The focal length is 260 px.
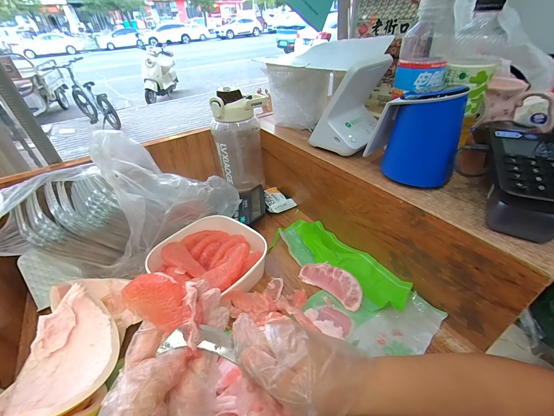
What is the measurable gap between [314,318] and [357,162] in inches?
9.99

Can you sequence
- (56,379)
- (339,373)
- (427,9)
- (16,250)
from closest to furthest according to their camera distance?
1. (339,373)
2. (56,379)
3. (427,9)
4. (16,250)

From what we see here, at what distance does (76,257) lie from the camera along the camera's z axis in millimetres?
380

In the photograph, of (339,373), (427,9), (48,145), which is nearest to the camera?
(339,373)

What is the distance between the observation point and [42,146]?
456 millimetres

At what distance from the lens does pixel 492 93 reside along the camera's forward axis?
41.1 centimetres

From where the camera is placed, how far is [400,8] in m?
0.506

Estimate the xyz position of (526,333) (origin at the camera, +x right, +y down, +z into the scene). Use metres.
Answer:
(0.767, 0.385, 0.786)

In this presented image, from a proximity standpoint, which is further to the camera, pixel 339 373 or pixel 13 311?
pixel 13 311

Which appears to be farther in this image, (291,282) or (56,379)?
(291,282)

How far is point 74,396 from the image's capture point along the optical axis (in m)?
0.246

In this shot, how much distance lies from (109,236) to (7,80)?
28.7 centimetres

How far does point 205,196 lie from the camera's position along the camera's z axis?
42.9cm

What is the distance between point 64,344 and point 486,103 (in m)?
0.692

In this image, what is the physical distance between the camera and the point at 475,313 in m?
0.312

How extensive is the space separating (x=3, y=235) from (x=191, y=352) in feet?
1.218

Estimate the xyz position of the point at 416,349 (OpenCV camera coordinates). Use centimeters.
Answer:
(17.6, 17.8, 32.3)

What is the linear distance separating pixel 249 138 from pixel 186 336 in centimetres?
41.7

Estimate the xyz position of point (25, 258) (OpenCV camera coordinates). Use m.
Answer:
(-0.398, 0.079, 0.405)

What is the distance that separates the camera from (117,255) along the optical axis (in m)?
0.413

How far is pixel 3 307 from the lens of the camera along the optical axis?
1.213ft

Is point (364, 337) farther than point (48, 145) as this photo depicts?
No

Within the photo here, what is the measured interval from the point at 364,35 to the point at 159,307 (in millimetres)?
660
